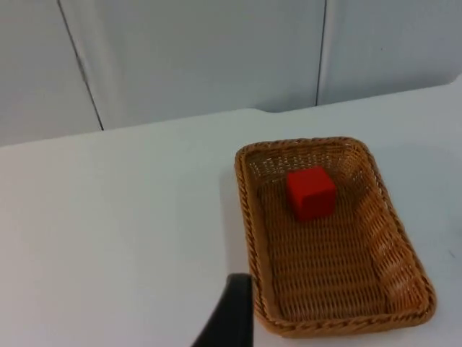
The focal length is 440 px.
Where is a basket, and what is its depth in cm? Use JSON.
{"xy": [245, 210], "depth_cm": 54.9}
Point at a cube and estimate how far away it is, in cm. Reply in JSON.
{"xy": [312, 191], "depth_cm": 56.2}
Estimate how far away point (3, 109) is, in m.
0.721
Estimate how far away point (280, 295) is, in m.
0.520
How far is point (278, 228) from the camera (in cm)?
59.2
